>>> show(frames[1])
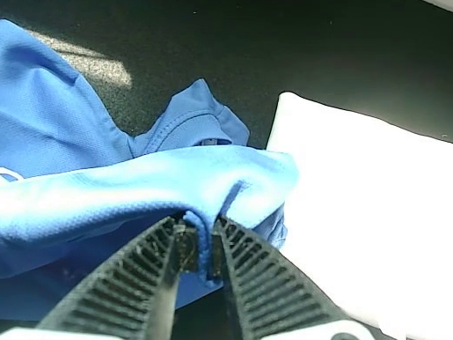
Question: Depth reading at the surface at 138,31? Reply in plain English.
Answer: That's 12.0 inches.

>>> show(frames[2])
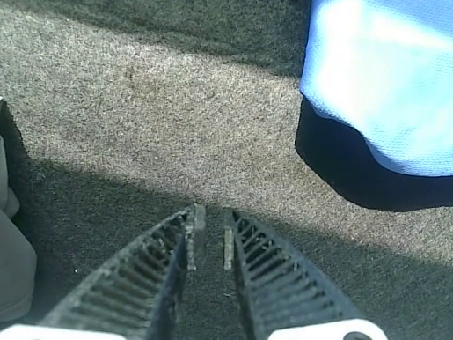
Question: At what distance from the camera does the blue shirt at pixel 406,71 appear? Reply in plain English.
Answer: Depth: 6.8 inches.

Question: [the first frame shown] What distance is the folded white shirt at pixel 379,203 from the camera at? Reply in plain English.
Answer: Depth: 11.2 inches.

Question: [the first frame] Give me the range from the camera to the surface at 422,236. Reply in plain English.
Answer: I'd say 11.1 inches.

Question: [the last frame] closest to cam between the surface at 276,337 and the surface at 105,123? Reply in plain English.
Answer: the surface at 276,337

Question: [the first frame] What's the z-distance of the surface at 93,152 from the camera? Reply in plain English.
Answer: Maybe 9.8 inches.

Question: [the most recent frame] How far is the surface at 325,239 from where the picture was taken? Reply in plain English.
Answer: That's 8.8 inches.

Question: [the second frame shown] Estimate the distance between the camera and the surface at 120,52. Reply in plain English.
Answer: It's about 8.1 inches away.

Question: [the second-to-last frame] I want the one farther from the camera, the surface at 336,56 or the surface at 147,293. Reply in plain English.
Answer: My answer is the surface at 336,56.

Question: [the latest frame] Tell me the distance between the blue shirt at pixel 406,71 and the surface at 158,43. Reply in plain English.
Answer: I get 4.8 inches.

